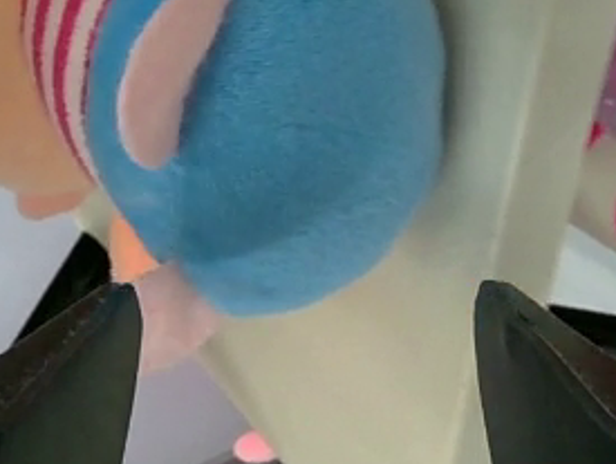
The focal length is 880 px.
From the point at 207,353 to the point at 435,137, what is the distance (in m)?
0.178

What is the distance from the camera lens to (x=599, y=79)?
0.548 ft

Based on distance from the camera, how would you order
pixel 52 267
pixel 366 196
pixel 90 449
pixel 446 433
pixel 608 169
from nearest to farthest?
pixel 90 449, pixel 366 196, pixel 446 433, pixel 608 169, pixel 52 267

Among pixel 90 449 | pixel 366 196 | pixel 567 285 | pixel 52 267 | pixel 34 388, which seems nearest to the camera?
pixel 34 388

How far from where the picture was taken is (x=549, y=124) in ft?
0.548

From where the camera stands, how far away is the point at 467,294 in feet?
0.629

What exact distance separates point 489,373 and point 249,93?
6.0cm

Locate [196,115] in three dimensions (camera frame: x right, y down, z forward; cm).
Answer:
(-1.9, -2.0, 14.9)

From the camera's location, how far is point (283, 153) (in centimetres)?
15.3

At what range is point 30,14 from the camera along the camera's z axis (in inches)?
6.70

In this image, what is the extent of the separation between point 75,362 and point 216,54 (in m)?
0.059

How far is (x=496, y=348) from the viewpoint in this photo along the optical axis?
0.133m

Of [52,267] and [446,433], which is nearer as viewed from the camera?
[446,433]

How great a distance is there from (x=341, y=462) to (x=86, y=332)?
0.532 feet

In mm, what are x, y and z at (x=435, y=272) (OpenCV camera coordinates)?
(29, 9, 198)

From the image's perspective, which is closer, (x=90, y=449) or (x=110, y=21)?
(x=90, y=449)

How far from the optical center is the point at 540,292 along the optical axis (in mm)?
196

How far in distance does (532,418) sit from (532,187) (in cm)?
7.2

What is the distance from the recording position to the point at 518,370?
120 millimetres

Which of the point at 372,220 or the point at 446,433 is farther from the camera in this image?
the point at 446,433

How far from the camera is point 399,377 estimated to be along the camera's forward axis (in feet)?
0.736

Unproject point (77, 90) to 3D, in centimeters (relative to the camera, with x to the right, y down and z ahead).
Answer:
(-4.1, -2.5, 15.6)

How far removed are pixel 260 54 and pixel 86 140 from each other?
0.128ft
